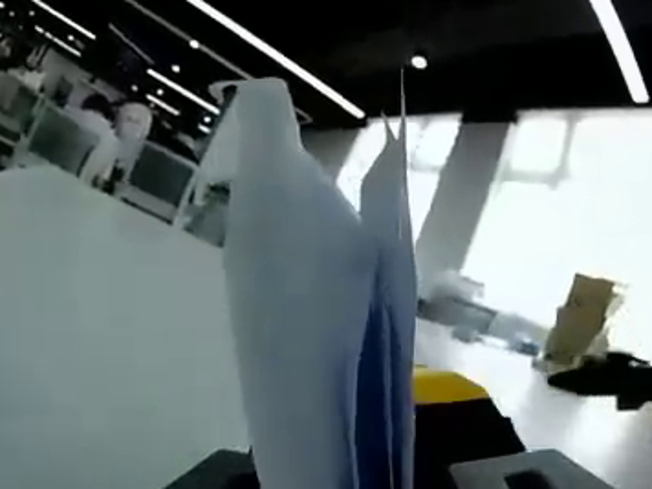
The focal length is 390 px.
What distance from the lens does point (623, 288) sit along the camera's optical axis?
56.42 inches

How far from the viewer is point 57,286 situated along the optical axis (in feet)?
0.839

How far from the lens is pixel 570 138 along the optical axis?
8.614ft

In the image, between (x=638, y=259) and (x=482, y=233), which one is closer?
(x=638, y=259)

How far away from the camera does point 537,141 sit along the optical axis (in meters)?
2.886

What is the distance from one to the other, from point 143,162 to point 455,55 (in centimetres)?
277.3

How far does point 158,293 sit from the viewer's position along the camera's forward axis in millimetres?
394

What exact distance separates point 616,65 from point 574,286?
1953 mm

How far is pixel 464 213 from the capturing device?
3.311 metres

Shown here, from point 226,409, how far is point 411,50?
12.274ft

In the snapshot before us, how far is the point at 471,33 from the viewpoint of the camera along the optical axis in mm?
2684

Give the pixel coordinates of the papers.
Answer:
(325, 365)

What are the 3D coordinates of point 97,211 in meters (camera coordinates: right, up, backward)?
(-0.429, 0.043, -0.630)

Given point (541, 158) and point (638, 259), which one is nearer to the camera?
point (638, 259)

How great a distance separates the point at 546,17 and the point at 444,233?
81.85 inches

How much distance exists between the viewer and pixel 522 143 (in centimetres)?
301.6

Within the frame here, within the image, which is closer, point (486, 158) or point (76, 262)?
point (76, 262)

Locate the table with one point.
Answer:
[13,347]

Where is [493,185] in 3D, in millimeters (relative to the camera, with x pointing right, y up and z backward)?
(1471, 491, -3142)
